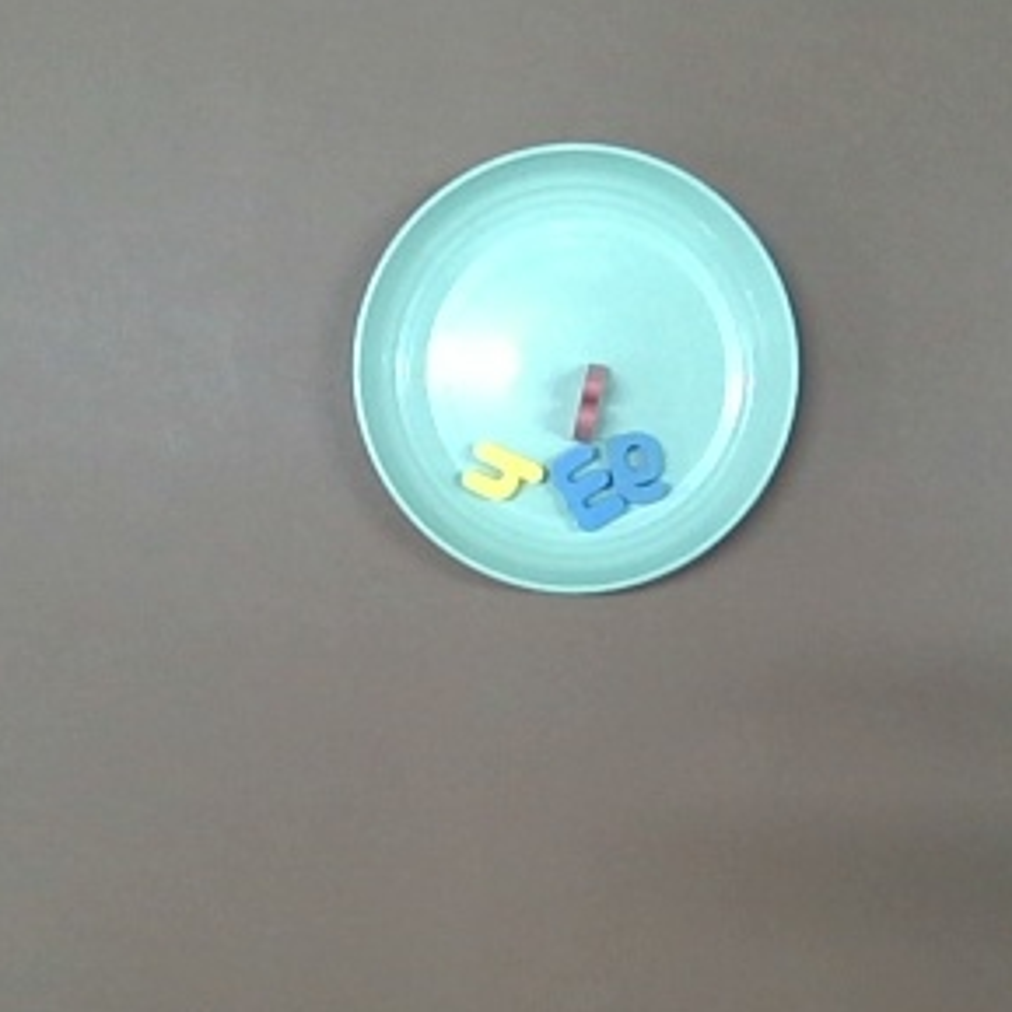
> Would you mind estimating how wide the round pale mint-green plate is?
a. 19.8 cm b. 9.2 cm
a
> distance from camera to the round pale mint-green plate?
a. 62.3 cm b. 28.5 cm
a
